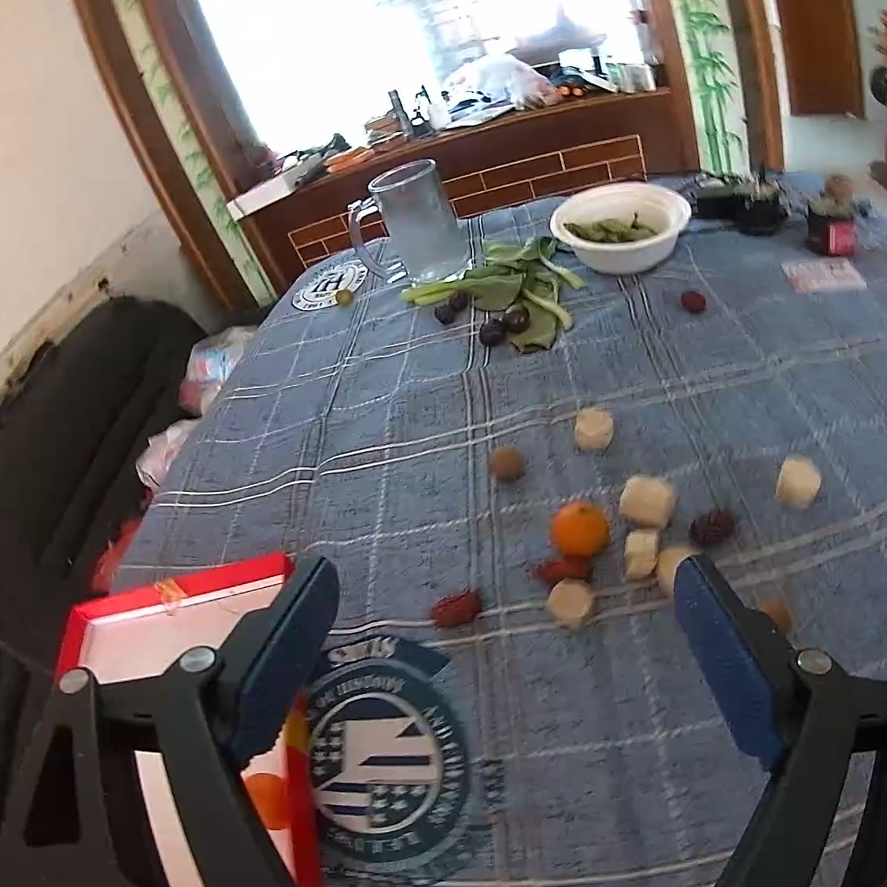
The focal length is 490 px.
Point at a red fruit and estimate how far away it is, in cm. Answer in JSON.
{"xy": [459, 609], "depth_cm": 25.9}
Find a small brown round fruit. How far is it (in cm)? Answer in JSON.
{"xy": [507, 463], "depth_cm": 32.2}
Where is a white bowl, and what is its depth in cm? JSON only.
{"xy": [659, 208], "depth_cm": 47.4}
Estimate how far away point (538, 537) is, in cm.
29.1
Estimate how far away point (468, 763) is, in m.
0.203
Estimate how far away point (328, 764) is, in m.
0.215
